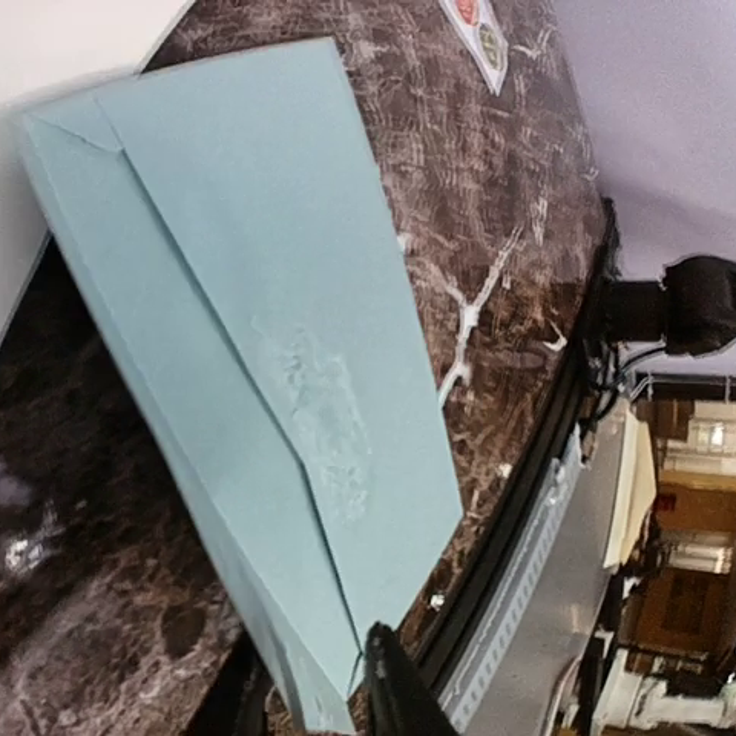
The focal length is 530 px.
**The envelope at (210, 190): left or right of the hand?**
Left

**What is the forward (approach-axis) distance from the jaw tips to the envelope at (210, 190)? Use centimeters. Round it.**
Roughly 7 cm

